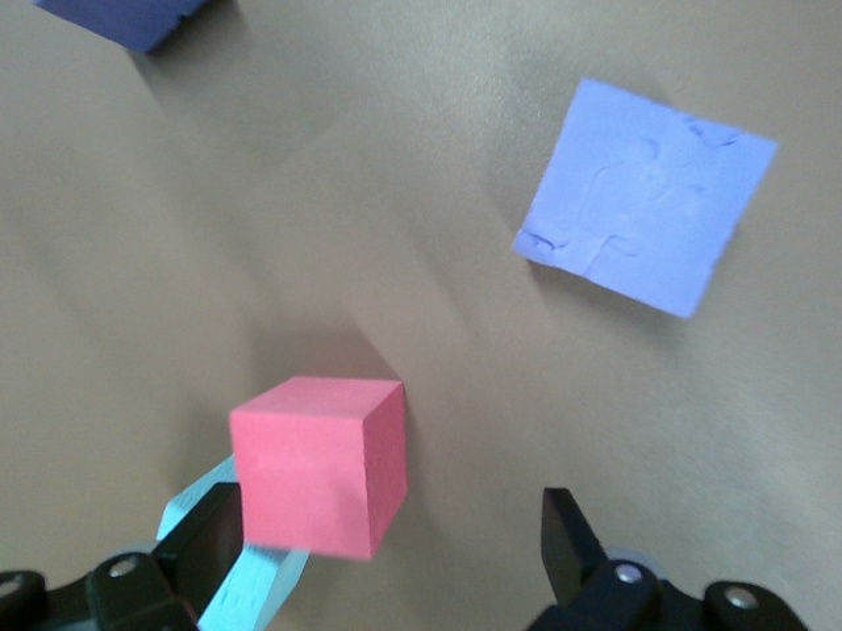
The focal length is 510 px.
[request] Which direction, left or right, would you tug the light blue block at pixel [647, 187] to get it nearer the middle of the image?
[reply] left
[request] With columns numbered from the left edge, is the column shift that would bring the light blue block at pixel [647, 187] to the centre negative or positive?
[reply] negative
